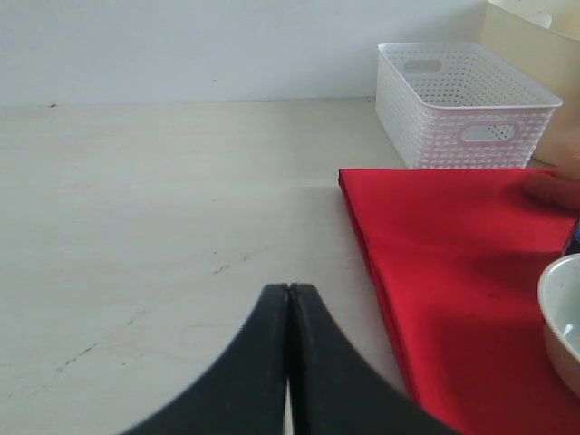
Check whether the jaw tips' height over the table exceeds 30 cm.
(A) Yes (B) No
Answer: (B) No
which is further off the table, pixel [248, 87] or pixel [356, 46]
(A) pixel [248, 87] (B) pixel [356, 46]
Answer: (B) pixel [356, 46]
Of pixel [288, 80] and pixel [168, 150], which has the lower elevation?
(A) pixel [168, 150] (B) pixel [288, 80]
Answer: (A) pixel [168, 150]
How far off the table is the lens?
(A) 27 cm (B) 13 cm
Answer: (A) 27 cm
